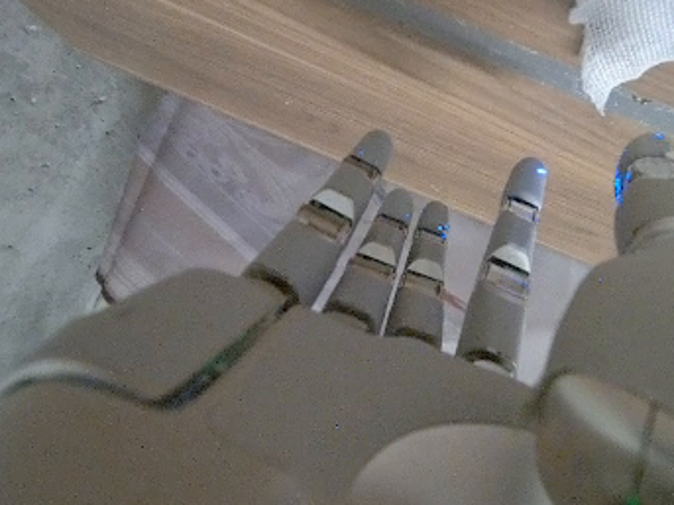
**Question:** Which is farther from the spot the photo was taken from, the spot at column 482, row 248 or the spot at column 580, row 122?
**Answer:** the spot at column 482, row 248

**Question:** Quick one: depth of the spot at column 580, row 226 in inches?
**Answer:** 12.8in

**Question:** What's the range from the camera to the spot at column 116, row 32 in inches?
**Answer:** 15.6in

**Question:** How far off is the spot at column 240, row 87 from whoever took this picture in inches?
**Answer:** 15.0in

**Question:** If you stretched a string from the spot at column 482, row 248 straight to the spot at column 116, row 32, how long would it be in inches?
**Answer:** 14.1in

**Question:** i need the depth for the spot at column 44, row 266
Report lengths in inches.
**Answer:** 22.6in

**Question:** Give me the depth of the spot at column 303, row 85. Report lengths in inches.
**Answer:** 12.6in

